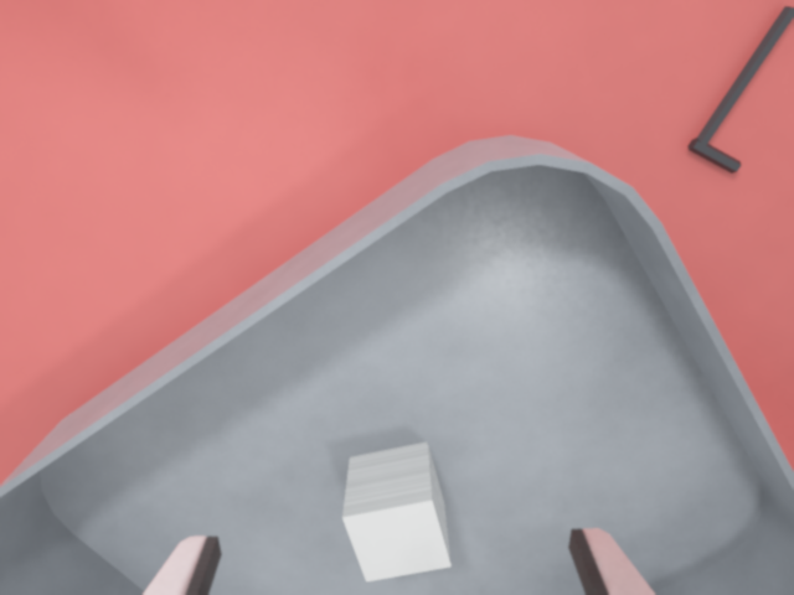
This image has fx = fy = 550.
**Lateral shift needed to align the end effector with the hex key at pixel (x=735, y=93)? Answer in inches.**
It's 5.0 in right.

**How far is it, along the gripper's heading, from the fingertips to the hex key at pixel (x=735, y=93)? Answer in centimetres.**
Close to 14.9 cm.

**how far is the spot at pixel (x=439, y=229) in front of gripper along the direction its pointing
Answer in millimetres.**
The spot at pixel (x=439, y=229) is 152 mm ahead.

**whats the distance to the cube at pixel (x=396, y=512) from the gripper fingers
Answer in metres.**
It measures 0.153 m.

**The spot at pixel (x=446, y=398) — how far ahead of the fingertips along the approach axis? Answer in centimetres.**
The spot at pixel (x=446, y=398): 15.0 cm.

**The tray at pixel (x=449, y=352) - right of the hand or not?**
yep

